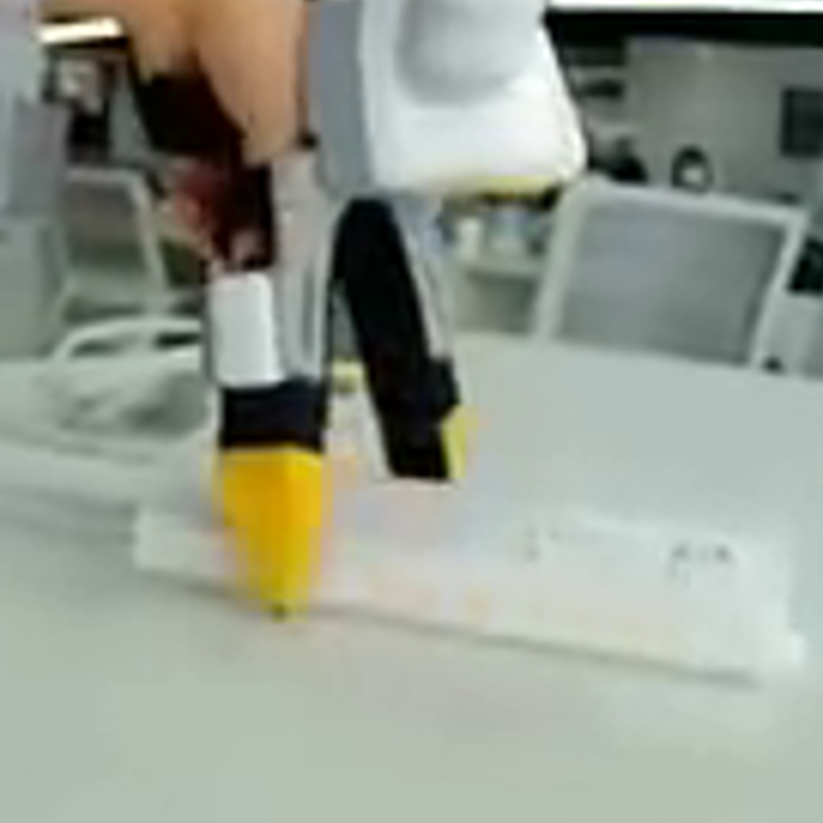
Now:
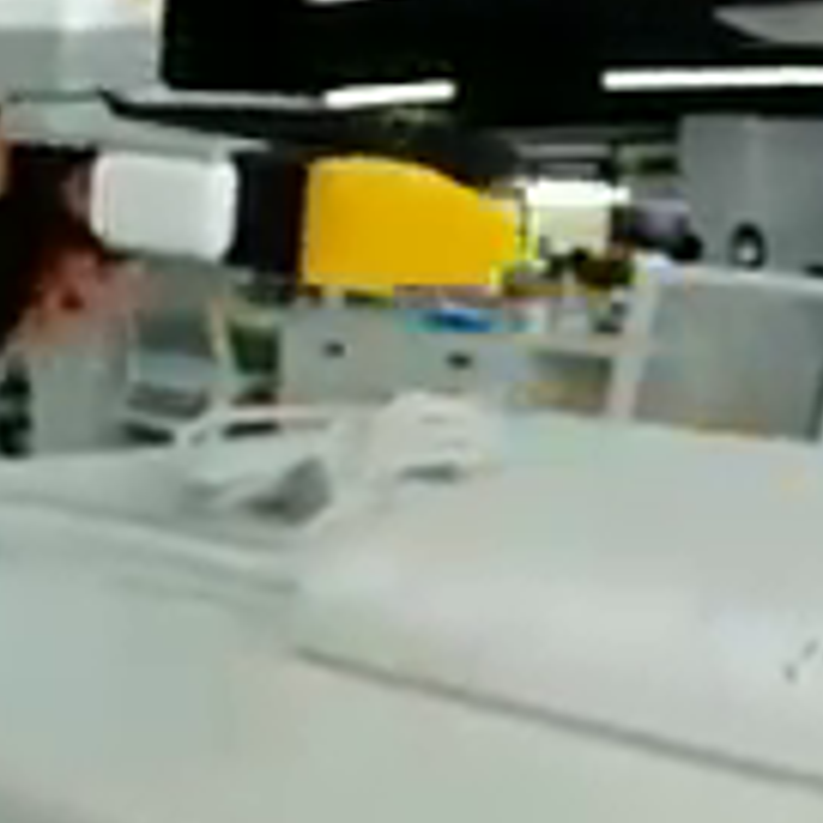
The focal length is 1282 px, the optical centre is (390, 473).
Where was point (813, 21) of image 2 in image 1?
out of view
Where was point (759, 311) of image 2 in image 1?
[688, 234]
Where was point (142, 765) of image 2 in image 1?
out of view
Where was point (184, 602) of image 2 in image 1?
[60, 519]
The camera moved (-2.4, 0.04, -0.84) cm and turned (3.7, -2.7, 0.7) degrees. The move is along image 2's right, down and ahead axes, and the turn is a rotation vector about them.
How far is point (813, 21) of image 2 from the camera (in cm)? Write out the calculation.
Match in image 1: out of view, so can't triangulate
Depth by eye ≈ 496.9 cm
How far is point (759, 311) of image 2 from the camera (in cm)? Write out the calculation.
Match in image 1: (688, 234)
Lens distortion: too large to triangulate
Depth by eye ≈ 199.7 cm
